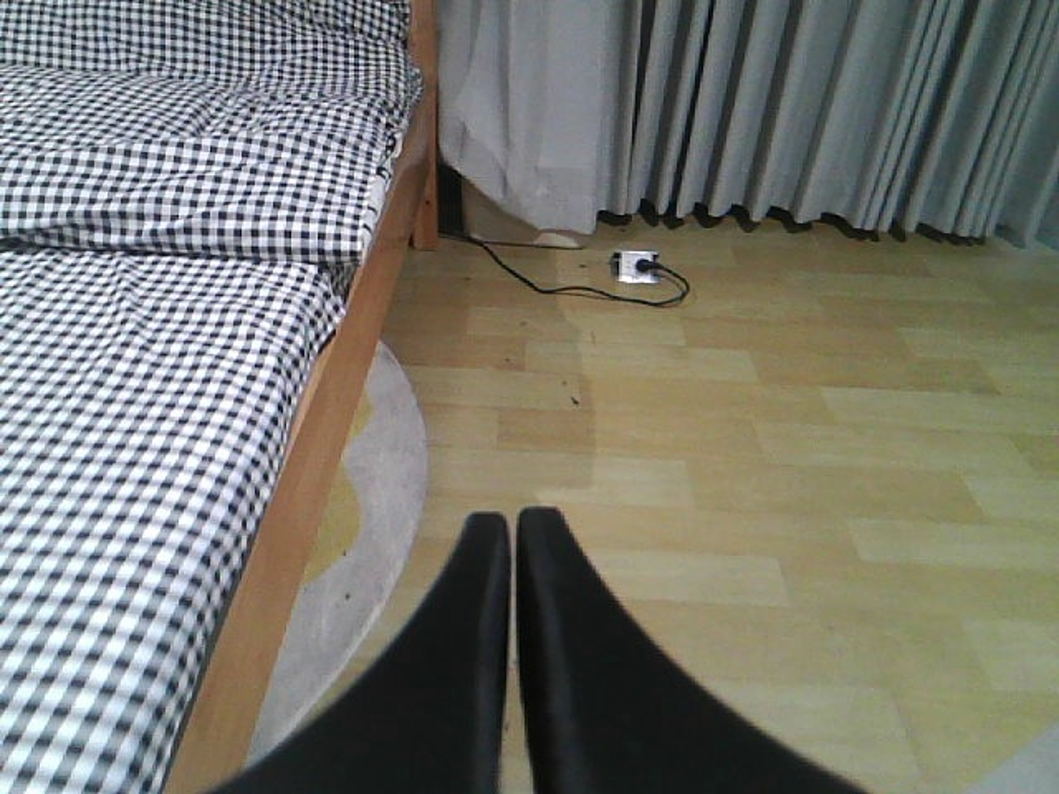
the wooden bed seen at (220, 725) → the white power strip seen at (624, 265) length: 63.8 in
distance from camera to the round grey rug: 54.5 in
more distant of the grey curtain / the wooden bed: the grey curtain
